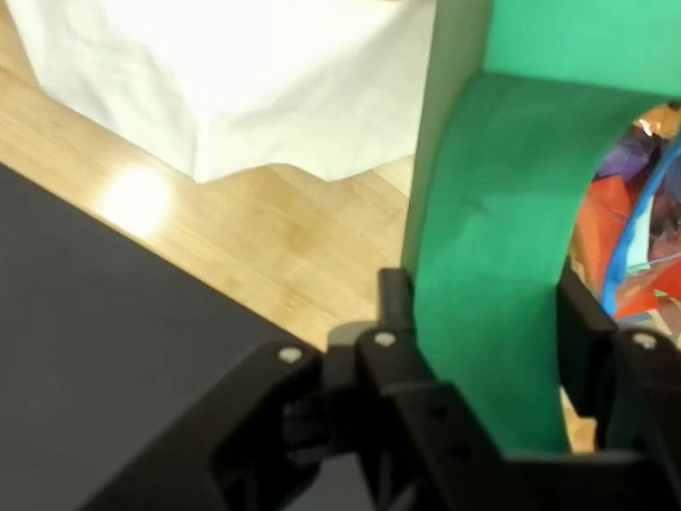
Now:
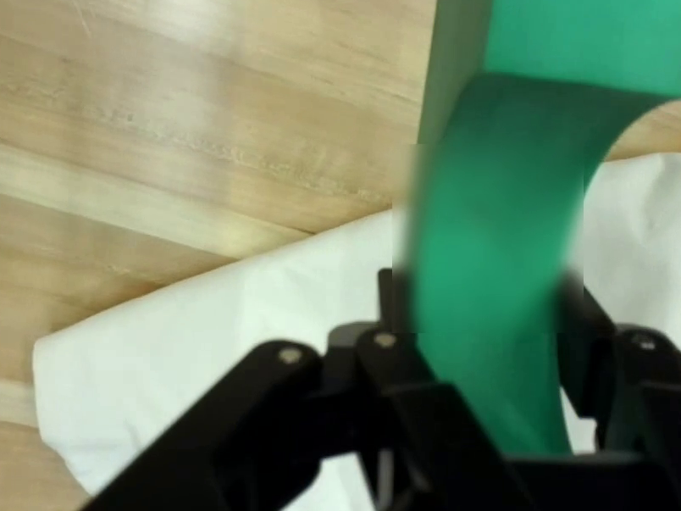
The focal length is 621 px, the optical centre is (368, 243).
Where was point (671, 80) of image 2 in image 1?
moved
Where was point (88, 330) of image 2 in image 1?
out of view
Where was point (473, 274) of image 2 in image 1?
moved
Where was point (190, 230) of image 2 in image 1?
out of view
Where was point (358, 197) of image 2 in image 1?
out of view
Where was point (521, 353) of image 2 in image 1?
moved
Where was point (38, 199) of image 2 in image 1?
out of view
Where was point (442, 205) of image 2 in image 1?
moved
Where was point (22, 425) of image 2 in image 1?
out of view
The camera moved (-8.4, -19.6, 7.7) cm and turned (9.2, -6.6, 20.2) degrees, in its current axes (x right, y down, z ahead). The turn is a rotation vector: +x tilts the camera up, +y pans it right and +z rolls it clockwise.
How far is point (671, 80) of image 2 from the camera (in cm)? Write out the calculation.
In image 1: it moved, so can't triangulate
Depth ≈ 11.2 cm
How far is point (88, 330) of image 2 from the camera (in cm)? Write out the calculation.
In image 1: out of view, so can't triangulate
Depth ≈ 32.9 cm
